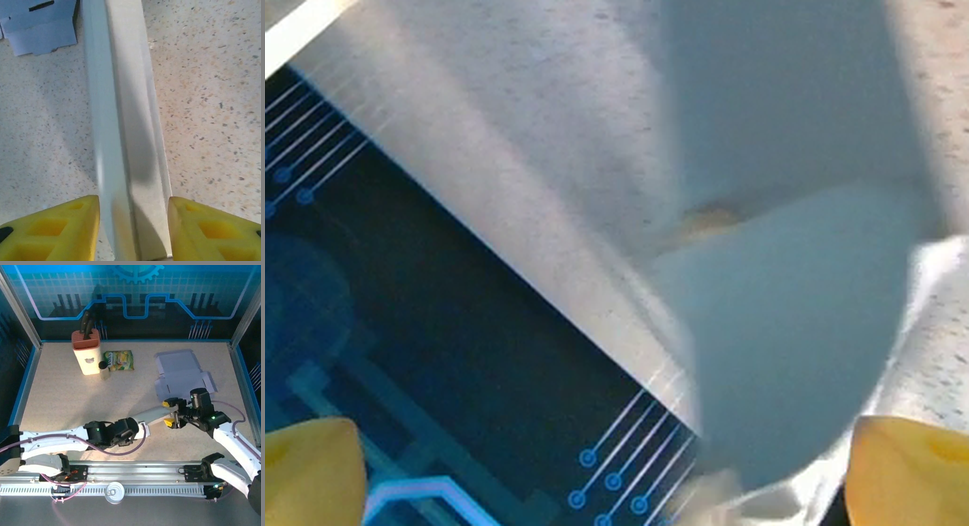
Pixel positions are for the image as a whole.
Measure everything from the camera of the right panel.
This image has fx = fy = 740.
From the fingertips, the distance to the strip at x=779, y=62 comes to 16.6 centimetres.
